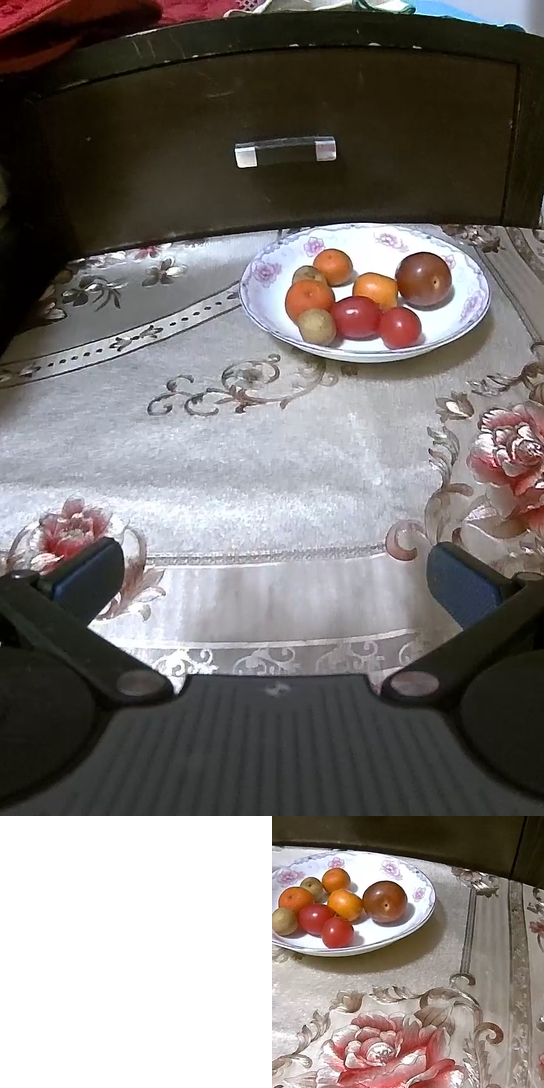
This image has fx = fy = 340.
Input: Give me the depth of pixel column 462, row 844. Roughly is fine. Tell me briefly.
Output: That's 41 cm.
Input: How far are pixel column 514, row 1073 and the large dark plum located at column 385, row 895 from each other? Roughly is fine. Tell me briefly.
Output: Roughly 18 cm in a straight line.
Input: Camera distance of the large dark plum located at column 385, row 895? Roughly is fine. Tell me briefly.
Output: It's roughly 30 cm from the lens.
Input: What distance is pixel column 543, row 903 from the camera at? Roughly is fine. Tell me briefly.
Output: Roughly 39 cm.
